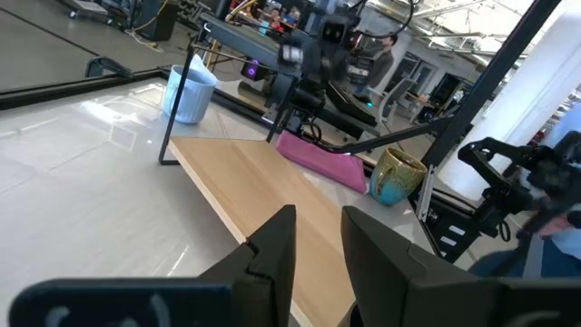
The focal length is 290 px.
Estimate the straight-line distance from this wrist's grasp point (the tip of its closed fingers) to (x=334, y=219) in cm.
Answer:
33.1

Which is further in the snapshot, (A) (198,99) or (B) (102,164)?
(A) (198,99)

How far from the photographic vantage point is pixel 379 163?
69.2 cm

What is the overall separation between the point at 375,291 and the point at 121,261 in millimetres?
292

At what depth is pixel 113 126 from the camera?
47.3 centimetres

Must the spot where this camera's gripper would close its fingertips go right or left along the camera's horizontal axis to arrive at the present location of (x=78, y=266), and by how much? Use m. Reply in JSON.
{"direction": "left", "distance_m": 0.206}

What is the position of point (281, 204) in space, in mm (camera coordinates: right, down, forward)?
(-15, 52, 402)

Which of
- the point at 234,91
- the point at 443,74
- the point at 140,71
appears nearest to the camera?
the point at 140,71

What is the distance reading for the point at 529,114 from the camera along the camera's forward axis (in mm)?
3254

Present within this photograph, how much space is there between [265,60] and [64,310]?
108.1cm

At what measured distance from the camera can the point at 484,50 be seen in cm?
409.0

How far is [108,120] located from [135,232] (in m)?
0.257

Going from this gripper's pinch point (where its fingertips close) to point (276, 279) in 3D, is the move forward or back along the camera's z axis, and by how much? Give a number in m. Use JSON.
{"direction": "back", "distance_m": 0.047}

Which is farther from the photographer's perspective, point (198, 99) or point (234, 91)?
point (234, 91)

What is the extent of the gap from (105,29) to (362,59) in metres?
4.324

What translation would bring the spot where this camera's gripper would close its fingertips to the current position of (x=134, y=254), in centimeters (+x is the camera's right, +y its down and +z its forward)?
(-17.2, 7.1, 18.9)

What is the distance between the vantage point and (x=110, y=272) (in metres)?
0.273

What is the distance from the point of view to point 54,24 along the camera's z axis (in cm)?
309.8

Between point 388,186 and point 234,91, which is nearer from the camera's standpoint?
point 388,186

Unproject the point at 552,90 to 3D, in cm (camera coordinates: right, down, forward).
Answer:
(278.3, -81.6, 311.9)

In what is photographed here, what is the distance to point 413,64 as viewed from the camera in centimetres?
410.6

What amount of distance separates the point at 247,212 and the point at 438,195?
792 millimetres

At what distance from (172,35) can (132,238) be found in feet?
14.922

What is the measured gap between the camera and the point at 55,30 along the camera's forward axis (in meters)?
2.981

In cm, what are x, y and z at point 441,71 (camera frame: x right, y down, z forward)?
(203.5, -130.2, 399.7)

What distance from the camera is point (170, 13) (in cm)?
382.7

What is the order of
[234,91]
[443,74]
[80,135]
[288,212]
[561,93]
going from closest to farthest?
[288,212] < [80,135] < [234,91] < [561,93] < [443,74]
